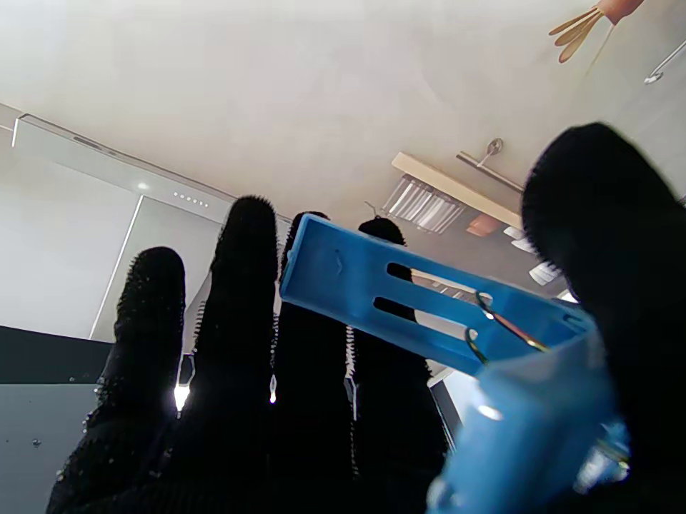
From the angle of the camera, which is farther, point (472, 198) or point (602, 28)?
point (472, 198)

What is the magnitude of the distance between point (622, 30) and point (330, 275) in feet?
2.459

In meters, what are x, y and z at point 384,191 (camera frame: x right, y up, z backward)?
(0.074, 0.120, -0.727)

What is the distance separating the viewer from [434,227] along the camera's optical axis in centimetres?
81.2

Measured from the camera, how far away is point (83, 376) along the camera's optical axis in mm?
1979

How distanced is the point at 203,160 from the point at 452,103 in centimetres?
41.2

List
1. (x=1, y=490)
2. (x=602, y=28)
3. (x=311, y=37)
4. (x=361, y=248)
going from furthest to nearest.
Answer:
(x=1, y=490) → (x=602, y=28) → (x=311, y=37) → (x=361, y=248)

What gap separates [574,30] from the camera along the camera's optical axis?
604 mm

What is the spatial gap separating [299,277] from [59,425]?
2318mm

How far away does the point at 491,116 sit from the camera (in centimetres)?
67.1

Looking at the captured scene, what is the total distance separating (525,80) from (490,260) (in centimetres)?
39.1

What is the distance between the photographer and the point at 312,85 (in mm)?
577

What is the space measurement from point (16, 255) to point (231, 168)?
43.8 centimetres

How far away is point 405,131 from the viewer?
65.6 cm

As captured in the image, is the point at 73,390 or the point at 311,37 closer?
the point at 311,37

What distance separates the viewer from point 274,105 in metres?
0.584

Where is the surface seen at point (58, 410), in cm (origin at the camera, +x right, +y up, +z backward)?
(-141.8, -77.0, -181.2)

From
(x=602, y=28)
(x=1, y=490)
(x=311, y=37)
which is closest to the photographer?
(x=311, y=37)

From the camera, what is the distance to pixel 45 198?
599 millimetres

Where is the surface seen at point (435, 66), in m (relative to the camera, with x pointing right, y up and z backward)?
(0.136, 0.285, -0.597)

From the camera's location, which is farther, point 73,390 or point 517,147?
point 73,390

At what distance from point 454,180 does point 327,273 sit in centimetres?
68.5

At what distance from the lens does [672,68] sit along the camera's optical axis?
68.1 centimetres
